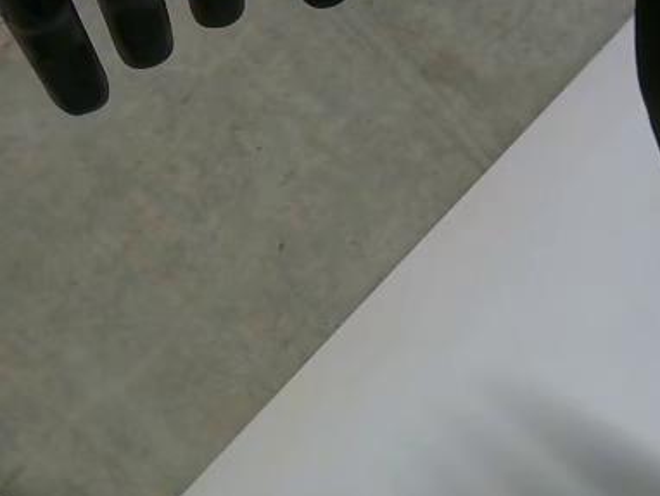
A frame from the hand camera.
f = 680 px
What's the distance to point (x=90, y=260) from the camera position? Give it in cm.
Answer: 63.9
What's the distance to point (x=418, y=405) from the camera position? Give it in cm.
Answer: 43.1
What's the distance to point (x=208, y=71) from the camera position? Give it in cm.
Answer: 63.8
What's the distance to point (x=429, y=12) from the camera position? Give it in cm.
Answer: 67.0
